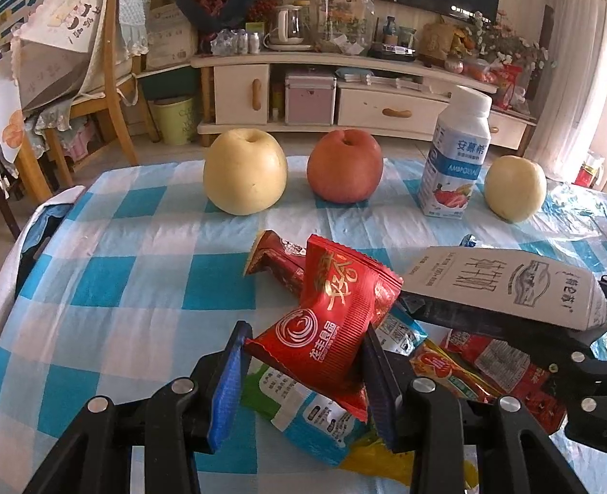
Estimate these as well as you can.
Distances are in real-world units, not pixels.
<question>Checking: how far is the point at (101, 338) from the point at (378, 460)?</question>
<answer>20.1 cm</answer>
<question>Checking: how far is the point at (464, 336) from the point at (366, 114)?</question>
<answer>124.7 cm</answer>
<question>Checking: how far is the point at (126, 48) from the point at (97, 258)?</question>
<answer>111.8 cm</answer>
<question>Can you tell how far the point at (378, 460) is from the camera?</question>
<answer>12.0 cm</answer>
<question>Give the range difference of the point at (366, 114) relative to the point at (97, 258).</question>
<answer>99.1 cm</answer>
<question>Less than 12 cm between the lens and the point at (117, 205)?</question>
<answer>Nope</answer>
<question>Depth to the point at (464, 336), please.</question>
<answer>17.7 cm</answer>
